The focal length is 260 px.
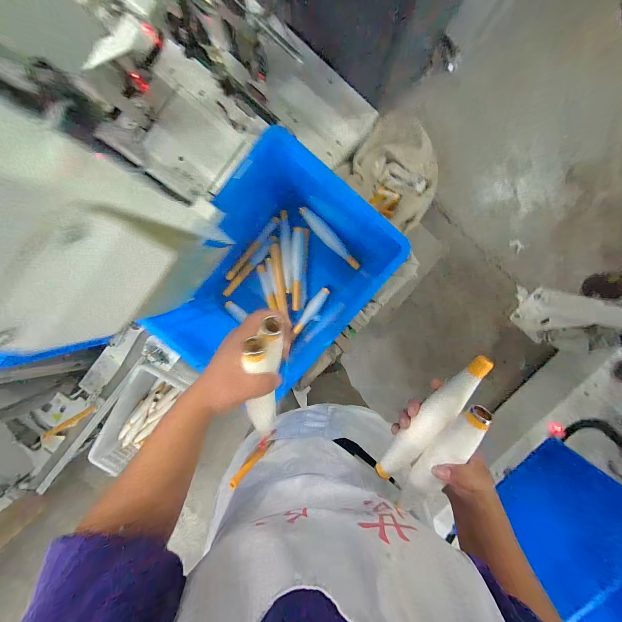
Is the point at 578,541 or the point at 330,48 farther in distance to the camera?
the point at 330,48

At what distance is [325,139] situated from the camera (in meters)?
0.970

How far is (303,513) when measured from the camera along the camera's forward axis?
0.816ft

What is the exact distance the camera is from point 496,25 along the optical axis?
895mm

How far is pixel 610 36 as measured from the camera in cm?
111.7

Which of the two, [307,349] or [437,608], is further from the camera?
[307,349]

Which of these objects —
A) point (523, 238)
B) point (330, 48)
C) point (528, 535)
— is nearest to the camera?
point (528, 535)

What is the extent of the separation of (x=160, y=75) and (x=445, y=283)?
140.5cm

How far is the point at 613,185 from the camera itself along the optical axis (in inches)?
41.65

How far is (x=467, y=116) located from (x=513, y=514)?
1.478m

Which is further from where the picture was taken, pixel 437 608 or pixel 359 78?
pixel 359 78

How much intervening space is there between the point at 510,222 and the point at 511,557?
1306mm

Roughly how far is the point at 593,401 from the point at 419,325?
0.711 metres

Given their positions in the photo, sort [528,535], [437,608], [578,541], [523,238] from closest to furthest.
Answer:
[437,608], [578,541], [528,535], [523,238]

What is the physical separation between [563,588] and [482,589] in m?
0.909

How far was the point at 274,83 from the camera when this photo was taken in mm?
889

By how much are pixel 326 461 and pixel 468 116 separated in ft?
4.670

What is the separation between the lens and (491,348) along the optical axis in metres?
1.279

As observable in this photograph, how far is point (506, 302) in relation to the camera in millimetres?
1252

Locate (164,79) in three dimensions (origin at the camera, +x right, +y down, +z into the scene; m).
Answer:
(-0.523, -0.828, 0.938)

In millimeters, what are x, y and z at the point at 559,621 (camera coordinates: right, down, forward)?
(254, 318, 269)

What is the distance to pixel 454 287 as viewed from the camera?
1.254 metres

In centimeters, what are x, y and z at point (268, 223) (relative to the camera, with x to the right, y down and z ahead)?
(-10.9, -22.4, 66.9)
